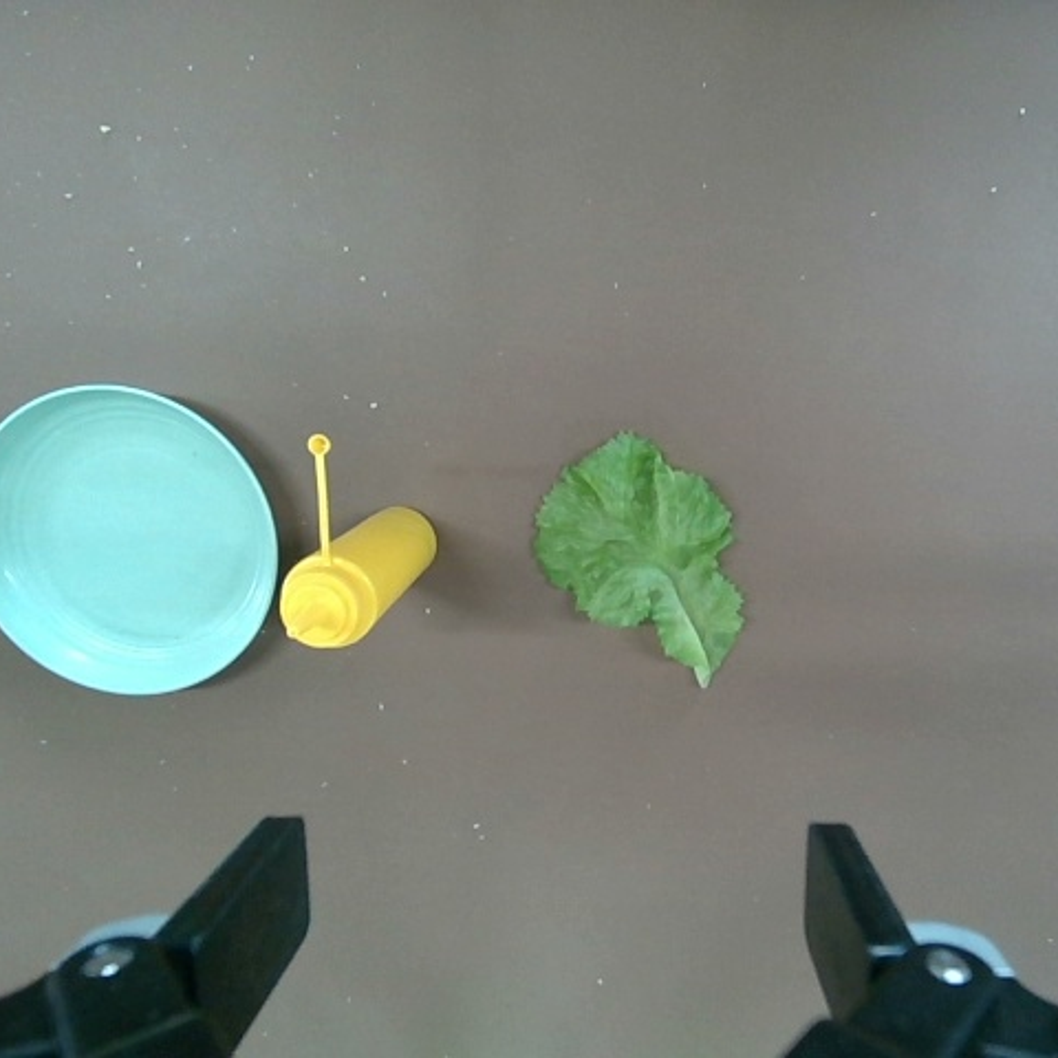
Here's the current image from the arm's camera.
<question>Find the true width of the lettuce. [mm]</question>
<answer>About 143 millimeters.</answer>
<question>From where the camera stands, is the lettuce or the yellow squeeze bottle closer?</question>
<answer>The yellow squeeze bottle.</answer>
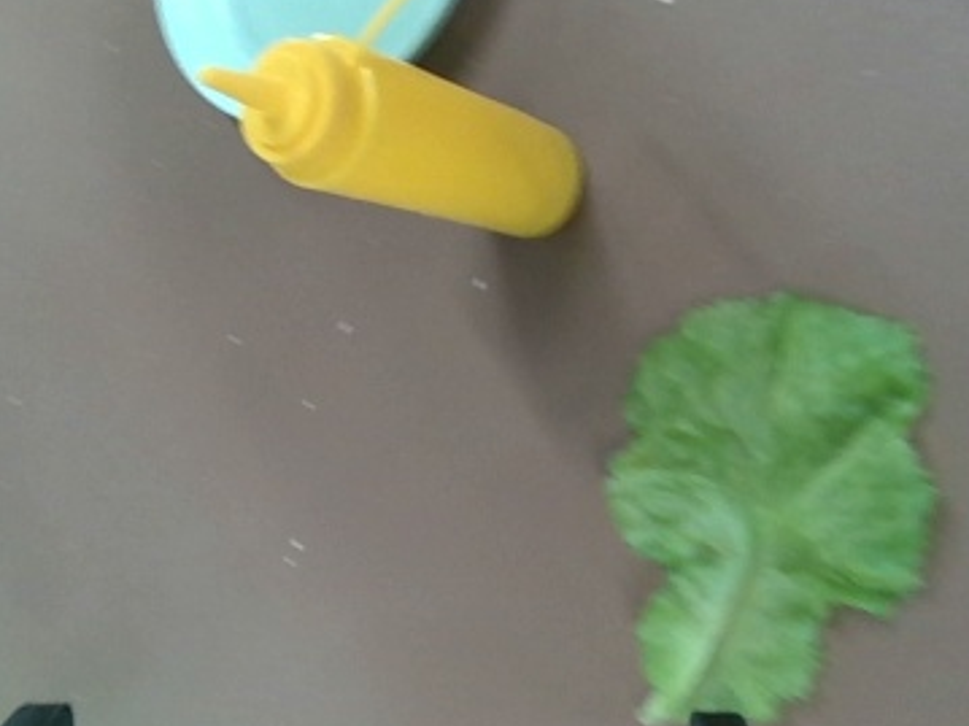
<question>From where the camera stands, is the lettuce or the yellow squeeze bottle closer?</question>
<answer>The yellow squeeze bottle.</answer>
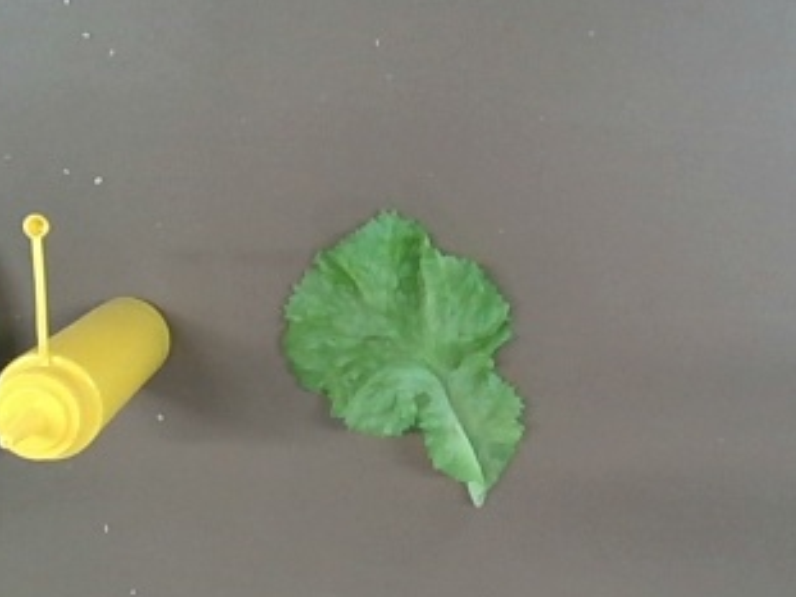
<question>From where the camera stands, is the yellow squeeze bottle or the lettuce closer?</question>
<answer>The yellow squeeze bottle.</answer>
